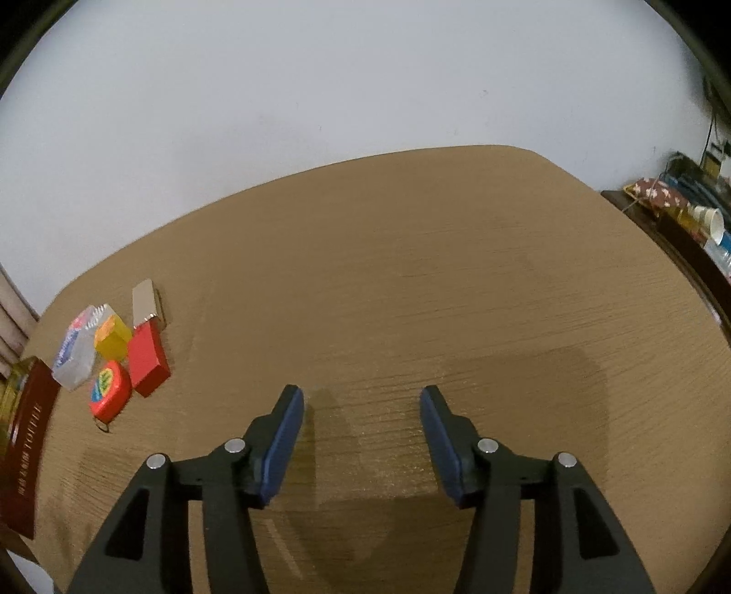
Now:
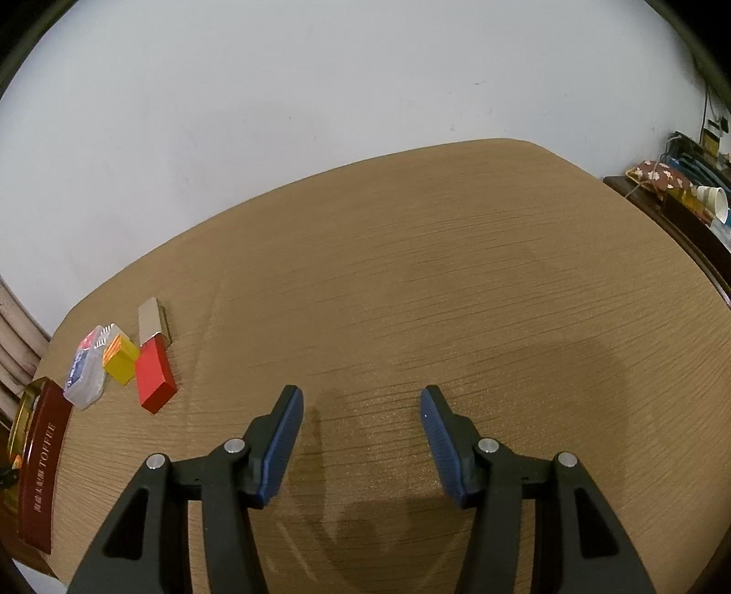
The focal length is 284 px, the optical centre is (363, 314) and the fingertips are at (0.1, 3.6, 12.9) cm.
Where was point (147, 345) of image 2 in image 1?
[141, 327]
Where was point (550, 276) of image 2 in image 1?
[544, 283]
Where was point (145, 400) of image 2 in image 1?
[137, 382]
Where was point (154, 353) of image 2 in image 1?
[148, 336]
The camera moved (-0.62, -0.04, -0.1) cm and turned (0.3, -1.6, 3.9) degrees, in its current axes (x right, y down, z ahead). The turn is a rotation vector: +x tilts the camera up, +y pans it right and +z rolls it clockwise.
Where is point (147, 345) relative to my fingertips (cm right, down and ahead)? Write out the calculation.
Match in image 1: (141, 327)
Lens distortion: too large to triangulate
Estimated depth: about 20.4 cm
Right of the camera: about -19.9 cm
Down from the camera: about 2.9 cm
From the fingertips = (right, down, depth) - fingertips = (-19.9, 2.9, 20.4) - (0.1, 3.6, 12.9) = (-20.0, -0.7, 7.5) cm
Would closing now pinch that exact spot? no
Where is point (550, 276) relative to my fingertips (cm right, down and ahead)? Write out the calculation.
Match in image 1: (544, 283)
Lens distortion: too large to triangulate
Estimated depth: about 15.9 cm
Right of the camera: about 12.5 cm
Down from the camera: about -2.6 cm
From the fingertips = (right, down, depth) - fingertips = (12.5, -2.6, 15.9) - (0.1, 3.6, 12.9) = (12.4, -6.2, 3.0) cm
Would closing now pinch that exact spot? no
